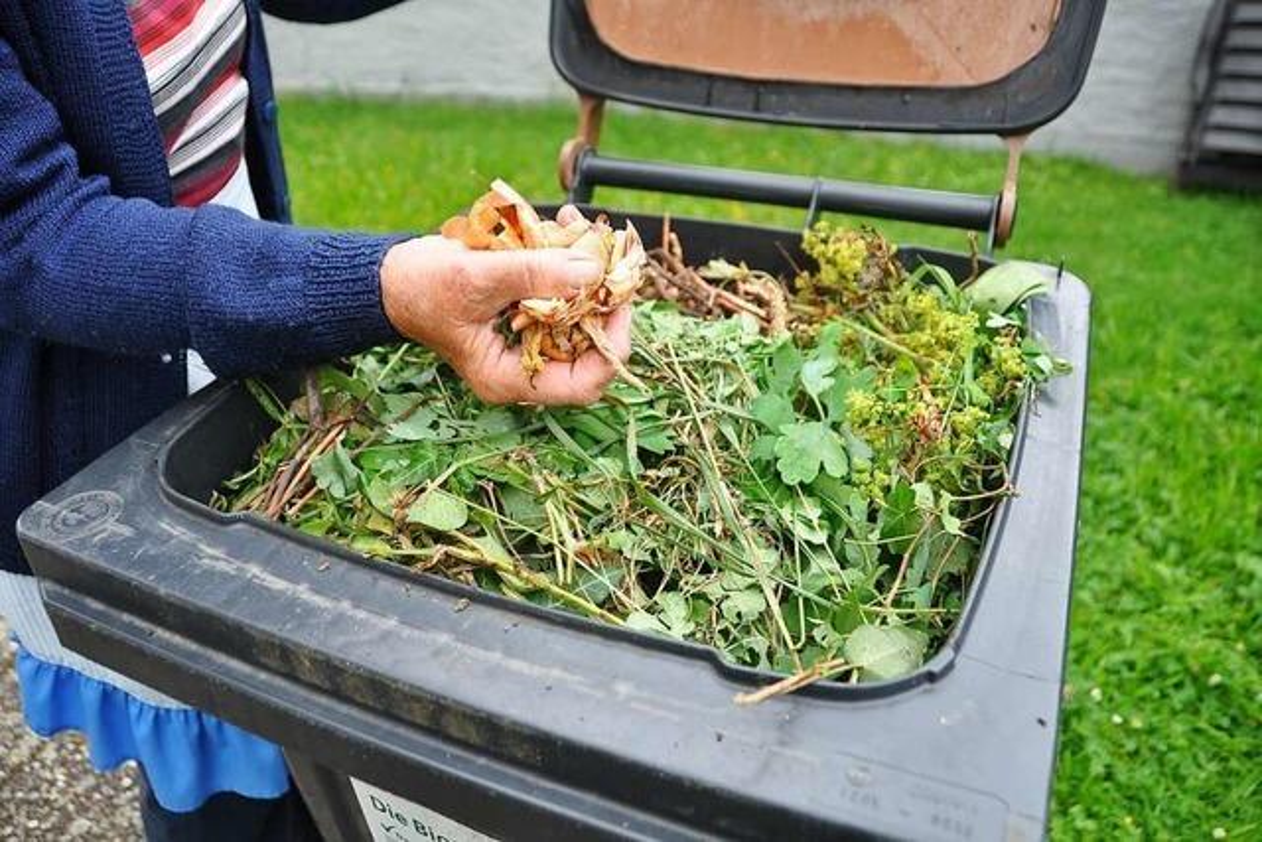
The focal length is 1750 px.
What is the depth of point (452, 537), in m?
1.19
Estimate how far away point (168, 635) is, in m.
1.12
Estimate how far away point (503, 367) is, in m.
1.16
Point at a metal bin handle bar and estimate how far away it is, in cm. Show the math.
Location: (783, 188)
Edges: (562, 160), (1012, 211)
Size in pixels = √((1012 - 562)² + (211 - 160)²) = 453 px
Physical size ≈ 41.1 cm
Distance from the camera = focal length · physical size / size in pixels = 1750 · 41.1 / 453 = 158.8 cm
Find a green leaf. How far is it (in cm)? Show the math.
Location: (1008, 286)
Edges: (969, 298), (1048, 277)
Size in pixels = √((1048 - 969)² + (298 - 277)²) = 82 px
Physical size ≈ 6.6 cm
Distance from the camera = focal length · physical size / size in pixels = 1750 · 6.6 / 82 = 140.9 cm
